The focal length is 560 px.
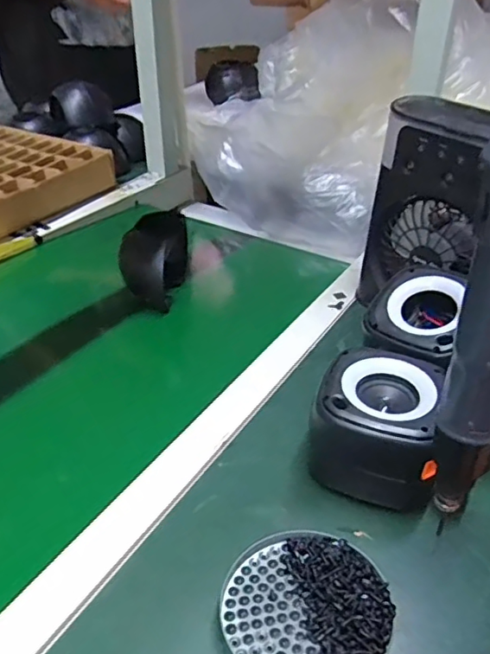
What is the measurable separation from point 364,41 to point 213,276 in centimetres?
47.1

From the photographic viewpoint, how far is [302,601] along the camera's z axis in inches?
14.19

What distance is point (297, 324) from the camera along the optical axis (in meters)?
0.70

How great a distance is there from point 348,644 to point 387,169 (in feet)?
1.51

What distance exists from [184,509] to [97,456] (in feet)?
2.44

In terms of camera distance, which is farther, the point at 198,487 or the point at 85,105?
the point at 85,105

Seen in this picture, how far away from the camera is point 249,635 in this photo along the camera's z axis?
13.51 inches

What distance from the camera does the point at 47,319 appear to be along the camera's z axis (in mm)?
1276

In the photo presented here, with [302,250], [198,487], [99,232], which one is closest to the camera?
[198,487]

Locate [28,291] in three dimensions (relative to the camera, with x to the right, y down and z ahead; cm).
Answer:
(-45.8, -7.1, 124.8)

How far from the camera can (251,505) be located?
0.45 metres

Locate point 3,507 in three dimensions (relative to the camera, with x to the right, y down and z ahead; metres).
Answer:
(-0.451, 0.340, 1.060)

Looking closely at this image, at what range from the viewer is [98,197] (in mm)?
967

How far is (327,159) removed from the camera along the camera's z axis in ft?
3.09

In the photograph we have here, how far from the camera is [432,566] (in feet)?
1.31

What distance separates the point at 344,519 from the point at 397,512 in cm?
4.3

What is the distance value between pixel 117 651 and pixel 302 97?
91.4 centimetres

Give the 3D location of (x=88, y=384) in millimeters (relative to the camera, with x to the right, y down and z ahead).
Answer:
(-301, 115, 1109)

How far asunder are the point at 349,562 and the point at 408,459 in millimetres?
85

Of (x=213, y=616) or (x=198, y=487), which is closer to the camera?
(x=213, y=616)

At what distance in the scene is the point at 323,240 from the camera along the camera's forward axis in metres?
0.94

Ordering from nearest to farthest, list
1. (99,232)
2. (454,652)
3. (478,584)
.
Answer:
(454,652) → (478,584) → (99,232)
